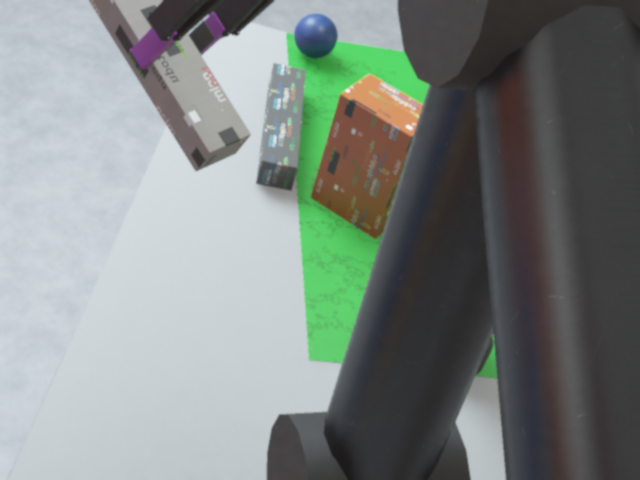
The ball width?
0.2 ft

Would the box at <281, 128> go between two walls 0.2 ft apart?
yes

